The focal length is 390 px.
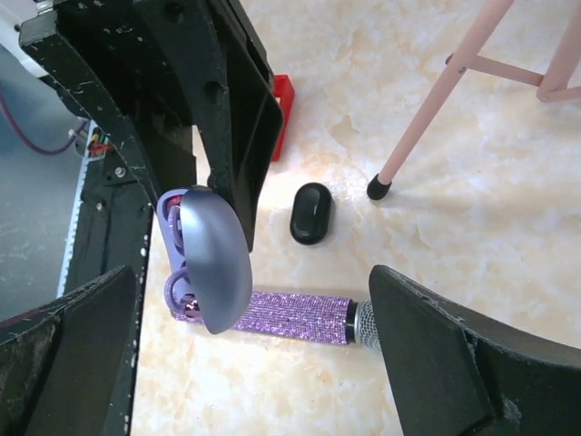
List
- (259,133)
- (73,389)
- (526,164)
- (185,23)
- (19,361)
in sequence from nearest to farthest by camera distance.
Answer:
(19,361) → (73,389) → (185,23) → (259,133) → (526,164)

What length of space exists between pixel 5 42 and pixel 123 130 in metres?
0.317

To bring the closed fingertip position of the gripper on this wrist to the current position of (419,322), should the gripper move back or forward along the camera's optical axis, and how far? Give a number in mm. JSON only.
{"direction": "back", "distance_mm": 42}

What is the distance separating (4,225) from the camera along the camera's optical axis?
55.0cm

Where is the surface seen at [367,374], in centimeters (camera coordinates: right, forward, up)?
(6.8, 35.5, -14.0)

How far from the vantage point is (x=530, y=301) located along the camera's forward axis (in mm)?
341

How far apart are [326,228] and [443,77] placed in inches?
6.85

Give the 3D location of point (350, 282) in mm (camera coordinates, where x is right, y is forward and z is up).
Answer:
(58, 388, -62)

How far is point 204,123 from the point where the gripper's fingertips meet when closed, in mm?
66

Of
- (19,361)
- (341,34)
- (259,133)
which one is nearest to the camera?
(19,361)

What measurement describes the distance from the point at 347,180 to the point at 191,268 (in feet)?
0.982

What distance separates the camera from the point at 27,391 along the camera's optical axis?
75 millimetres

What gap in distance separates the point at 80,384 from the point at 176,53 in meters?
0.114

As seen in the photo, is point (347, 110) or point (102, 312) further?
point (347, 110)

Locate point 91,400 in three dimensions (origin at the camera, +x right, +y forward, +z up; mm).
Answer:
(-55, 104, -50)

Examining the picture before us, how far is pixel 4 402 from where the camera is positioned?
0.221 feet

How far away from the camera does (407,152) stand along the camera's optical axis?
348mm

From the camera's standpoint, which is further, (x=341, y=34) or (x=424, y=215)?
(x=341, y=34)

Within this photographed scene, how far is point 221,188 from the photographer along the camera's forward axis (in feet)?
0.573

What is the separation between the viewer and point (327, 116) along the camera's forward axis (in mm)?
461

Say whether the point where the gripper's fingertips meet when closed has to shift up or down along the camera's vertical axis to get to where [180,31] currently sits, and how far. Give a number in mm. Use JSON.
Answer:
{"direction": "up", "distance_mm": 87}

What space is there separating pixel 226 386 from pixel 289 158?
0.255 meters

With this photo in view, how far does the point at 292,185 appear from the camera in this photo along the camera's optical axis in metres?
0.443

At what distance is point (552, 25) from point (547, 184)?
18.0cm

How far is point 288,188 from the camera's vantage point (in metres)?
0.444

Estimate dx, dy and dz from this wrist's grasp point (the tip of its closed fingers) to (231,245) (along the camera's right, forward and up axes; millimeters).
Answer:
(-9, 5, 11)
